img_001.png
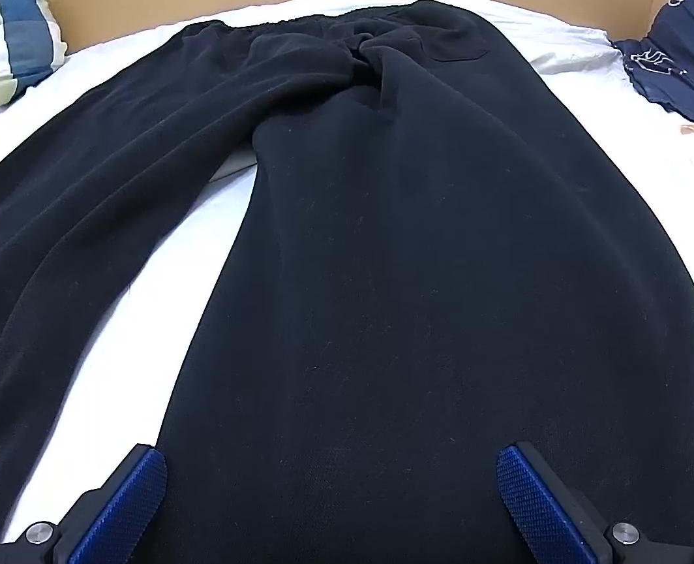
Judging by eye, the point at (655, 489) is 8.7 cm from the camera.
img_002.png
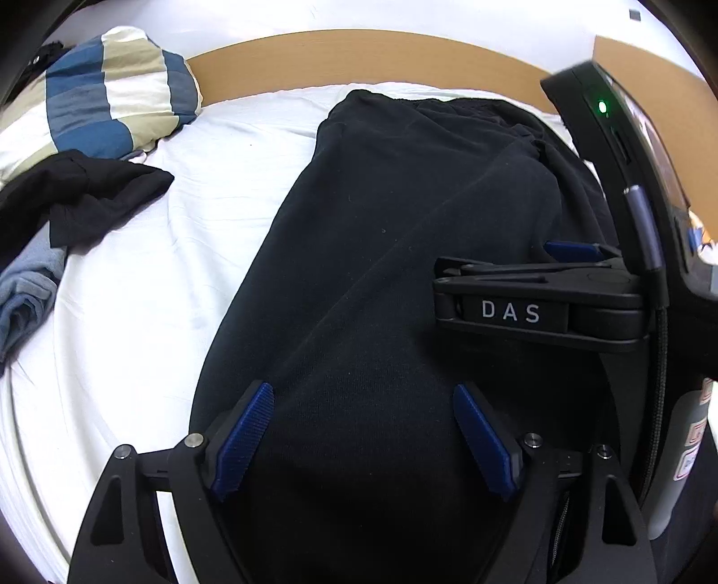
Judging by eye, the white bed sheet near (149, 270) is 18.9 cm from the camera.
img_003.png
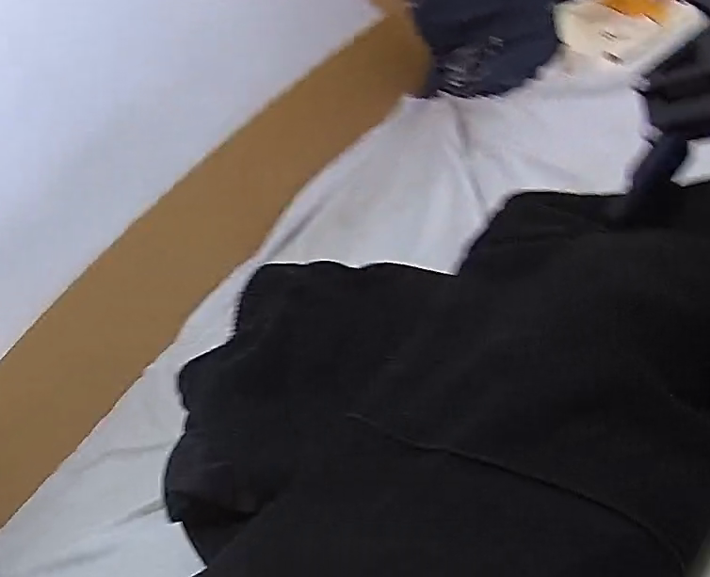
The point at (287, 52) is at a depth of 116.3 cm.
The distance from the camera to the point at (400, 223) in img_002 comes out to 20.0 cm.
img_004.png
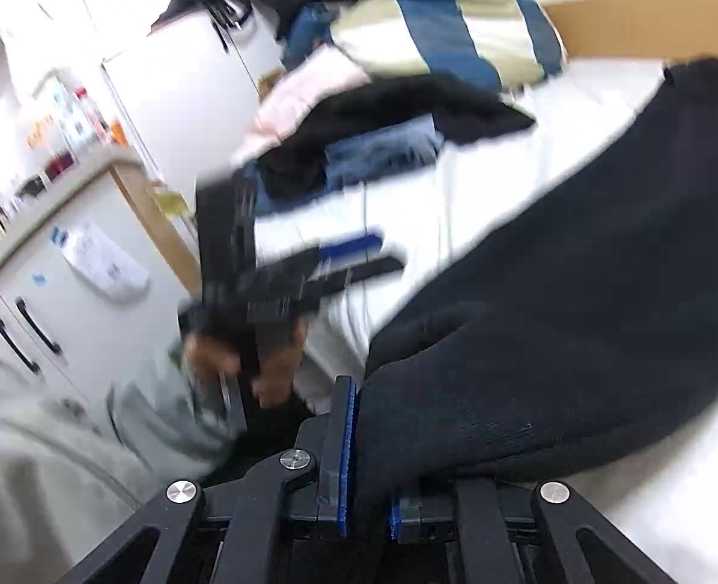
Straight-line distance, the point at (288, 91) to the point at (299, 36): 18.1 cm.
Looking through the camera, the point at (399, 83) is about 59.5 cm away.
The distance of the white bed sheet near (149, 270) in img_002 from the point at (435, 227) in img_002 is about 23.6 cm.
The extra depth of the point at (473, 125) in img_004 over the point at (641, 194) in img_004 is 31.1 cm.
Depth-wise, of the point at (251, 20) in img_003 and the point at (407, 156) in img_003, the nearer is the point at (407, 156) in img_003.
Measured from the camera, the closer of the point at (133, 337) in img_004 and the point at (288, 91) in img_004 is the point at (133, 337) in img_004.
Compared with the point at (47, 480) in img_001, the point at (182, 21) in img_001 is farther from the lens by 66.8 cm.
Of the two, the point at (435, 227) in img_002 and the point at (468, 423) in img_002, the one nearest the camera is the point at (468, 423) in img_002.
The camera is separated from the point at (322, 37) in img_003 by 120.2 cm.
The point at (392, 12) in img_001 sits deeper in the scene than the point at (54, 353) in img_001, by 35.9 cm.
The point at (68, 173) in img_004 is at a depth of 41.7 cm.
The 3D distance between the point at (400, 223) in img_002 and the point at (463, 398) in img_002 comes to 14.0 cm.
